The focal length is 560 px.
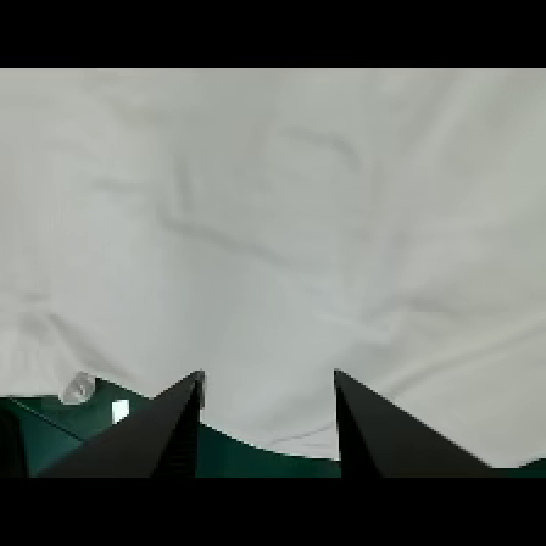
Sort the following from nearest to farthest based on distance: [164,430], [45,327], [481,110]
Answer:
1. [164,430]
2. [481,110]
3. [45,327]

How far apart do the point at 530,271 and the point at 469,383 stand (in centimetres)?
6.7

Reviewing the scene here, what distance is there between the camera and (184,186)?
0.364 m

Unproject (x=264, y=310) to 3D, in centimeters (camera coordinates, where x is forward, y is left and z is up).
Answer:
(35.6, -1.7, -0.5)

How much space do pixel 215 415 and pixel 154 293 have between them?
3.98 inches

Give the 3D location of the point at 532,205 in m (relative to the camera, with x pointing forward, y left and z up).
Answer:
(0.248, -0.131, 0.043)

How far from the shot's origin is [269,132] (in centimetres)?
31.4

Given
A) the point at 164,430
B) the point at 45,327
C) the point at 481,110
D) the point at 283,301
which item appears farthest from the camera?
the point at 45,327

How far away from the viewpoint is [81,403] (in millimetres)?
523

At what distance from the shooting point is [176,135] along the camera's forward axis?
0.354 m

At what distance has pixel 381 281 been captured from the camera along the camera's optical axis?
0.302 metres

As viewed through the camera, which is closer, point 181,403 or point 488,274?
point 181,403

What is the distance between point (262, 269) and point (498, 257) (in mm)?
137

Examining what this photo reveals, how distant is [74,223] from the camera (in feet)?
1.453

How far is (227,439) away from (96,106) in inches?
10.16

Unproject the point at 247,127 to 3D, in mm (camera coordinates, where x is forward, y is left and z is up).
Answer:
(322, -6, 101)

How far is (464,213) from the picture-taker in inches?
10.47

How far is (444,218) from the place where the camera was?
27.2cm

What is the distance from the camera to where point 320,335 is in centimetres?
33.7

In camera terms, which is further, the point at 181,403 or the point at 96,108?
the point at 96,108

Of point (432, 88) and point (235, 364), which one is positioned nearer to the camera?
point (432, 88)

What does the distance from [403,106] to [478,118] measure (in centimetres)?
3.5

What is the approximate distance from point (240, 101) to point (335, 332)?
0.145 m
